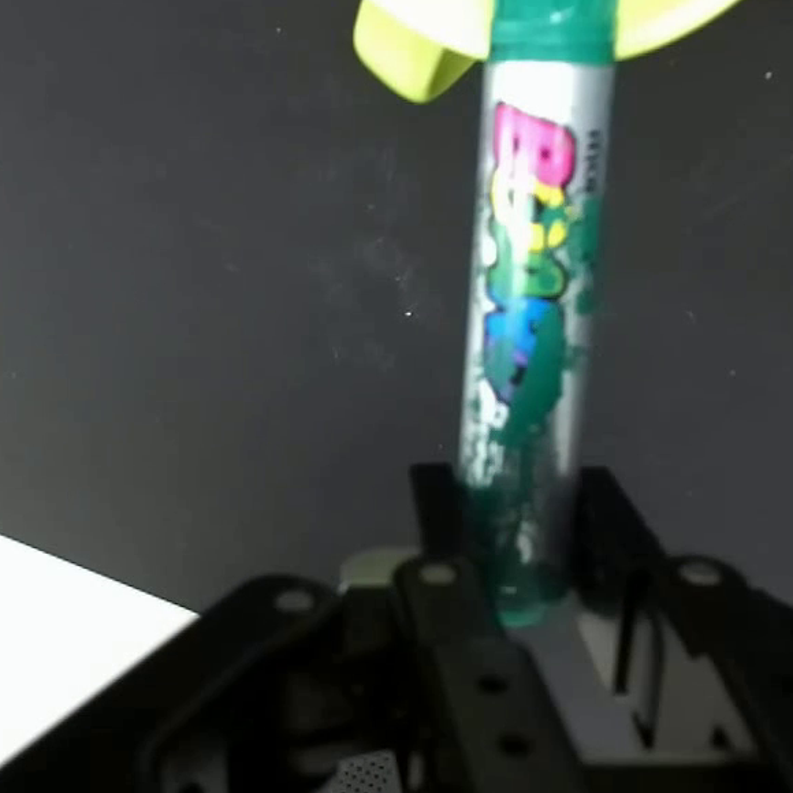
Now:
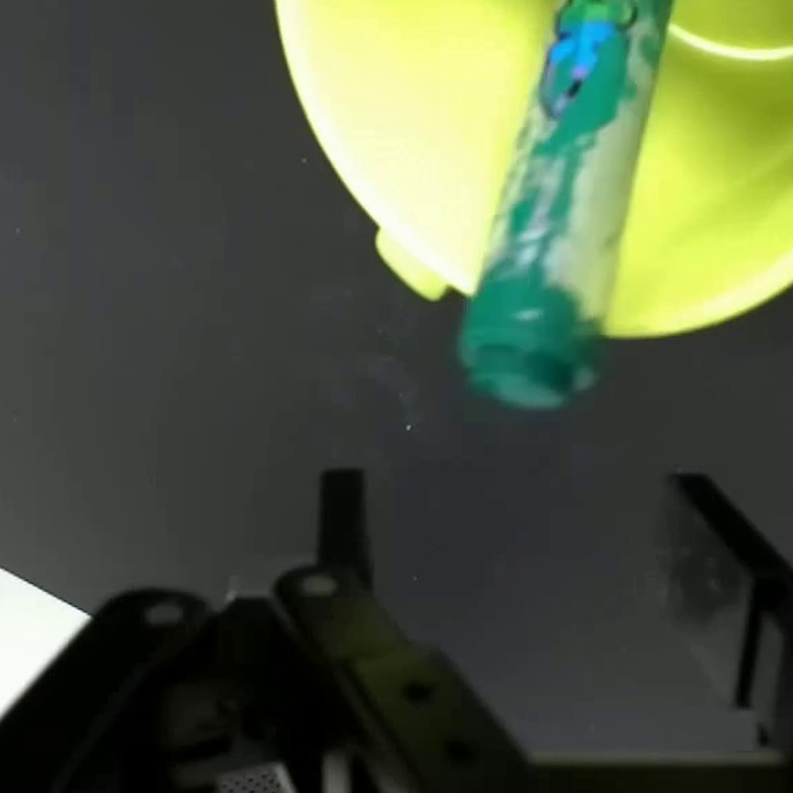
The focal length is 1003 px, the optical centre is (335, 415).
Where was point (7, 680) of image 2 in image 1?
[31, 668]
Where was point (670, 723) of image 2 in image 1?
hidden
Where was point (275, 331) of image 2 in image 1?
[265, 229]
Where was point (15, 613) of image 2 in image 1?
[34, 602]
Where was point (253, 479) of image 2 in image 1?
[256, 399]
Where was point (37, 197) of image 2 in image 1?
[13, 119]
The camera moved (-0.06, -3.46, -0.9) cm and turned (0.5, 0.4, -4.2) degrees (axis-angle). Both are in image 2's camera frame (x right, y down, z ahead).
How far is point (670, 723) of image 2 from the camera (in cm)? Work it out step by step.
Same point in image 1: hidden, so can't triangulate
Depth by eye ≈ 37.7 cm
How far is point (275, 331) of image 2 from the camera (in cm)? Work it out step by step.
Same point in image 1: (265, 229)
Lens distortion: small
Without the rotation = (265, 229) rotated by (-0.5, -0.4, 4.2) degrees = (272, 233)
Parallax in y = 233 - 331 = -98 px
Pixels from centre = 233 - 415 = -182 px
Depth = (focal length · move down - pixels from centre · move ahead) / parallax = (1003 · (-3.46) - (-182) · (-0.9)) / (-98) = (-3470.38 - 163.8) / (-98) = -3634.18 / (-98) = 37.1 cm
